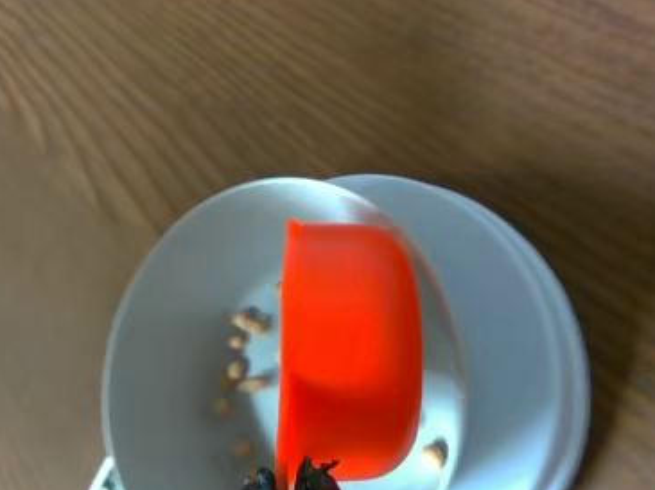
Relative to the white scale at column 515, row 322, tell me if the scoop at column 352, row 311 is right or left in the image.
left

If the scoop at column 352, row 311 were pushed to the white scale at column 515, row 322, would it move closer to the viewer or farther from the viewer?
farther

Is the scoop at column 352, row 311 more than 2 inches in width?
no

